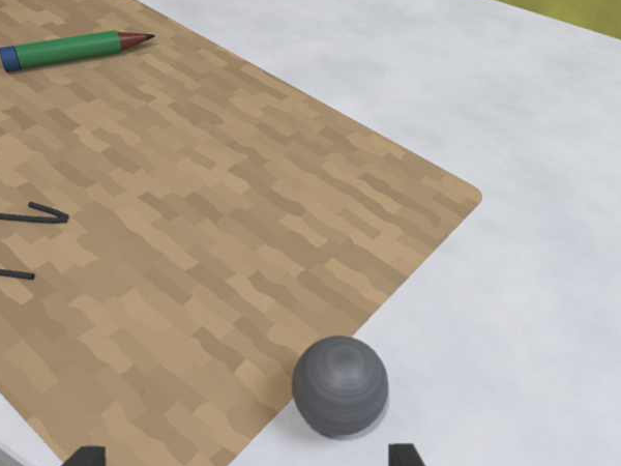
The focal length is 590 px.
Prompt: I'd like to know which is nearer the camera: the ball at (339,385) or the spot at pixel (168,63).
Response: the ball at (339,385)

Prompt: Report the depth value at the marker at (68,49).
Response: approx. 44.0 cm

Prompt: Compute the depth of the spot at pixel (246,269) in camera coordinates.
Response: approx. 32.8 cm

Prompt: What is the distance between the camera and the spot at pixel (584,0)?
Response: approx. 72.5 cm

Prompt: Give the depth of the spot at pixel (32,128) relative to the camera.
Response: approx. 39.5 cm

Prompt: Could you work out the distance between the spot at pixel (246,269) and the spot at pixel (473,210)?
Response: approx. 15.2 cm

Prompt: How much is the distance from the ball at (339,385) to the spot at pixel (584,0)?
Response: approx. 67.8 cm

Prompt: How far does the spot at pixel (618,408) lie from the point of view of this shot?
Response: approx. 28.9 cm

